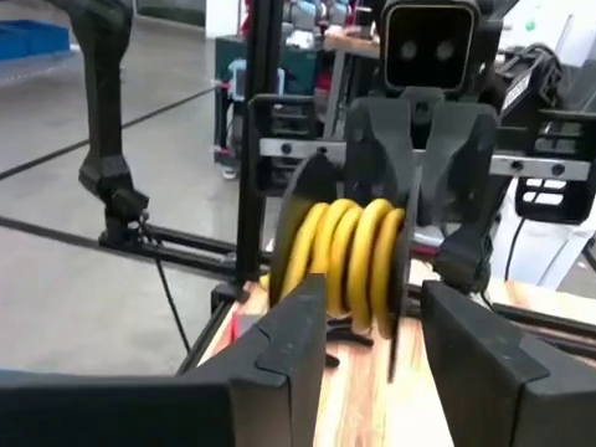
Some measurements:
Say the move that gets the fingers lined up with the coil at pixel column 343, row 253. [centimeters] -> 0.9 left and 1.0 up
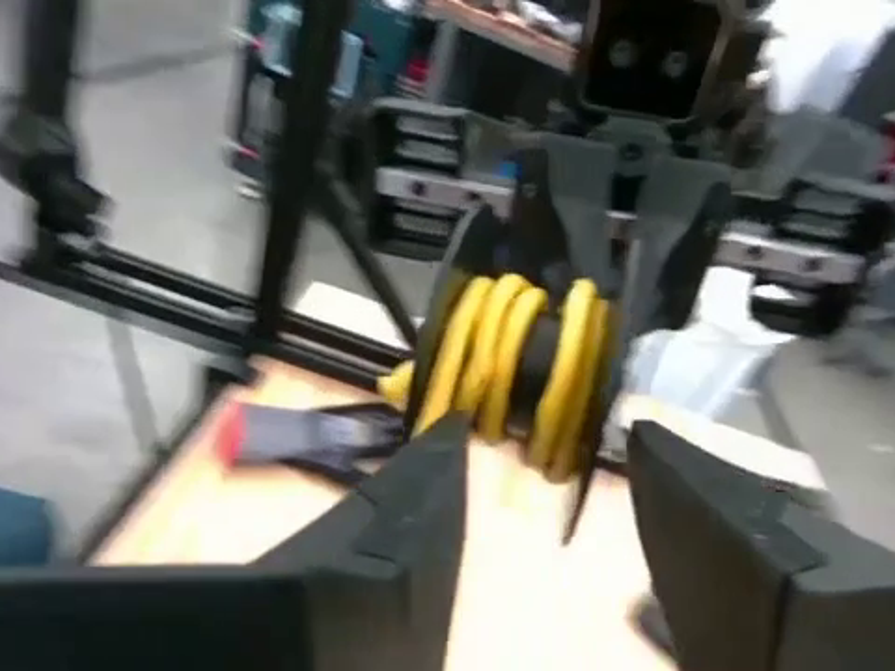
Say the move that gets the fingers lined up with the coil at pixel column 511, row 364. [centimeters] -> 0.7 left and 1.1 up
